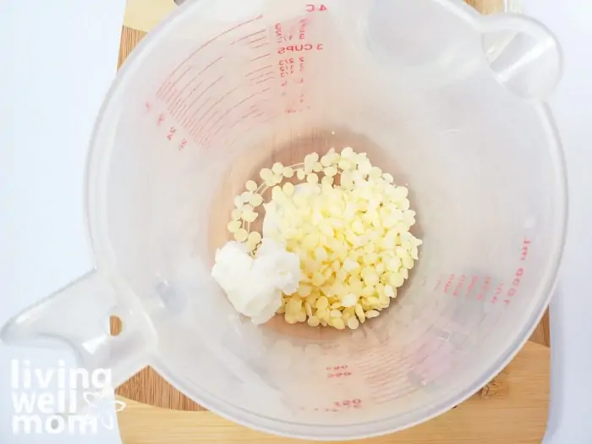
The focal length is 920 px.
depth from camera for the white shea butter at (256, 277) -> The white shea butter at (256, 277) is at a depth of 394 mm.
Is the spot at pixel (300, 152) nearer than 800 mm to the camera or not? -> Yes.
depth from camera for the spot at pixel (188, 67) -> From the lens, the spot at pixel (188, 67) is about 369 mm away.
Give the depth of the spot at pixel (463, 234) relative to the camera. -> The camera is separated from the spot at pixel (463, 234) by 399 mm.
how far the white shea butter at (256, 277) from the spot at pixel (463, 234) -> Between the white shea butter at (256, 277) and the spot at pixel (463, 234), the distance is 92 mm.
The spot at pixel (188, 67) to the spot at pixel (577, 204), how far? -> Going straight from the spot at pixel (188, 67) to the spot at pixel (577, 204) covers 200 mm.
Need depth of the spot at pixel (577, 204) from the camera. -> The depth of the spot at pixel (577, 204) is 441 mm.
